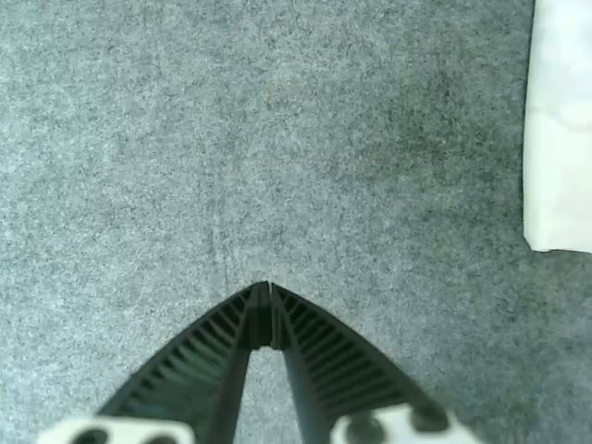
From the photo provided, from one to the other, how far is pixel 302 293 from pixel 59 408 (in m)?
0.182

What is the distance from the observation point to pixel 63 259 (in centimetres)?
27.5

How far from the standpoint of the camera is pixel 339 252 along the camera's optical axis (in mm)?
259

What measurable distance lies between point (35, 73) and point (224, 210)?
152mm

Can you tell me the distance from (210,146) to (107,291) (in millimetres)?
116

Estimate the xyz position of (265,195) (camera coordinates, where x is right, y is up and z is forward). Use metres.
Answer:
(-0.019, 0.017, 0.261)

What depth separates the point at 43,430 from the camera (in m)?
0.282

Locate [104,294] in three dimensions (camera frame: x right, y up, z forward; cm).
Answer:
(-12.5, -4.7, 27.4)

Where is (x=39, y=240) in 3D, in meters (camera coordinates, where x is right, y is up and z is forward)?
(-0.168, -0.011, 0.275)

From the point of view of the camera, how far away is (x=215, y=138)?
0.262m

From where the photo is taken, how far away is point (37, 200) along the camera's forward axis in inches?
10.78

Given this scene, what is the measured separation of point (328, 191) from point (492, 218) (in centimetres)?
9.9

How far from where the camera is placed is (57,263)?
0.275 m

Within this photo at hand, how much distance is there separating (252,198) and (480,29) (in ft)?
0.552

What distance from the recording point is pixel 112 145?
0.268 metres

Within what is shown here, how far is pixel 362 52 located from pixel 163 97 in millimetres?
126

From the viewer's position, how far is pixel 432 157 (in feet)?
0.824

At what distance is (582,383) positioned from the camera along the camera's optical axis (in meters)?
0.250
